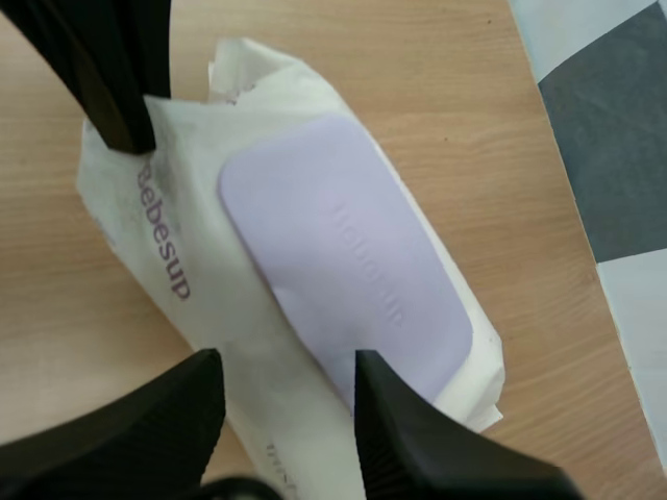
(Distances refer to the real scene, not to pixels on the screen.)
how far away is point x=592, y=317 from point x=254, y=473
~10.0 in.

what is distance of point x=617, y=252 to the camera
~11.5 in.

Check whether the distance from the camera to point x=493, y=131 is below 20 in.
Yes.

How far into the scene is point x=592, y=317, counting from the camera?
~11.5 in.

